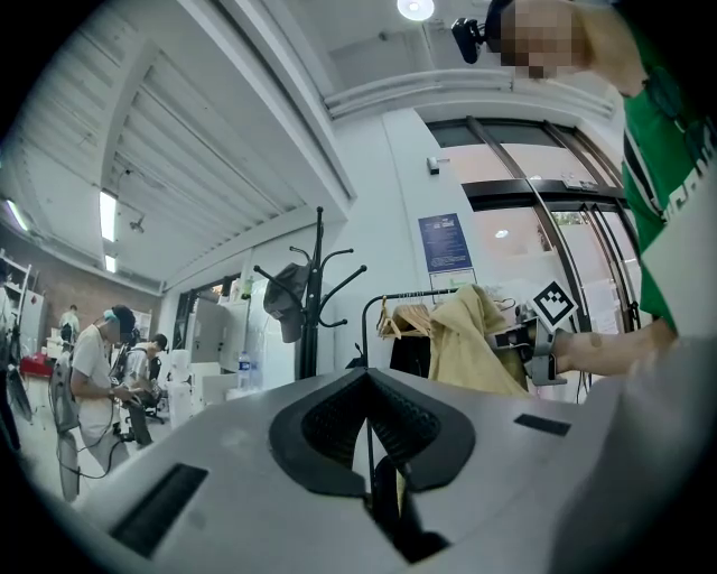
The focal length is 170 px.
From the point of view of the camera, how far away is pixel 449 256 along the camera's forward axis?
1063 mm

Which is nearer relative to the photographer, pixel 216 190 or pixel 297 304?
pixel 297 304

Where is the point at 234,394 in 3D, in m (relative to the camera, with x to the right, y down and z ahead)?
(-0.693, 0.589, 0.707)

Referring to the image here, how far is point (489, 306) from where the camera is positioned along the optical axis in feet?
0.813

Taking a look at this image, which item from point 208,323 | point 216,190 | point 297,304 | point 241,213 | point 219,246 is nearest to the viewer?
point 297,304

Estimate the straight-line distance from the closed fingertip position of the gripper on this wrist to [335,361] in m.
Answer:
1.140

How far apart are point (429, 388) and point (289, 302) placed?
52.7cm

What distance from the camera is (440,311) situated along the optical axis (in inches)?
11.05

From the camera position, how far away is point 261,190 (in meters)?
1.342

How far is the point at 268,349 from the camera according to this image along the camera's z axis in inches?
32.20

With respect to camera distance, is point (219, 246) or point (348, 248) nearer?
point (348, 248)

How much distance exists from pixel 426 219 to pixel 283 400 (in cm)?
138.0

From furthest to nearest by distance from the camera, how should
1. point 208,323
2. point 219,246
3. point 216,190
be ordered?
1. point 219,246
2. point 216,190
3. point 208,323

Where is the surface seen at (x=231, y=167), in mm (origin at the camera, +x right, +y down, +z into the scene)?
(-1094, -1006, 1039)

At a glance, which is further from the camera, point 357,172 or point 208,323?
point 357,172

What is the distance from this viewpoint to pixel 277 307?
517 mm

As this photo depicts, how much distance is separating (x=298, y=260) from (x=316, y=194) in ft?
2.093

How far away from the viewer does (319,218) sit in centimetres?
51.7

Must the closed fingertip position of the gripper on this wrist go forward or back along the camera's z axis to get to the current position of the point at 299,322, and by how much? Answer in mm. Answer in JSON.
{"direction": "forward", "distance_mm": 418}

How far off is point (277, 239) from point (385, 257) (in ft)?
4.273

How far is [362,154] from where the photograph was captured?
5.720 feet

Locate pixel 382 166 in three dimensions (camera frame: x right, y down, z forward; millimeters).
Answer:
(224, -1269, 1555)

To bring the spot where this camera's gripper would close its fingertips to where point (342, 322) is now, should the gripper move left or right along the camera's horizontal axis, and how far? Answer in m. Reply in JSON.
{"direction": "left", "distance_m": 0.078}

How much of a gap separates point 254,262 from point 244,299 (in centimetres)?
101.4

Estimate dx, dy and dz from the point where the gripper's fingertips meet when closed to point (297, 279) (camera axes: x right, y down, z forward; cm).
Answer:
(-22.9, -7.8, 45.6)

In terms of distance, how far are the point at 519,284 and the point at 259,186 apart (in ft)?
6.972

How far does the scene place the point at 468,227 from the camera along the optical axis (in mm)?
1071
